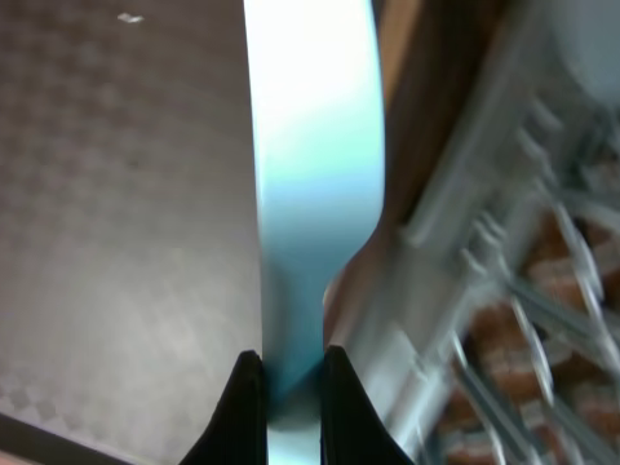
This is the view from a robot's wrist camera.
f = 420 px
Of pixel column 330, row 331 and pixel column 317, row 125, the more distant from the viewpoint is pixel column 330, row 331.
Looking through the camera, pixel column 514, row 381 is about 24.3 centimetres away.
Measured from the camera, pixel column 402, row 270 is 23.2 centimetres away.
The distance between the lens and pixel column 558, row 346 is 23.8 centimetres.
Measured from the camera, pixel column 185, row 344 is 24.6 centimetres away.
The depth of pixel column 430, row 168 is 22.6 centimetres.
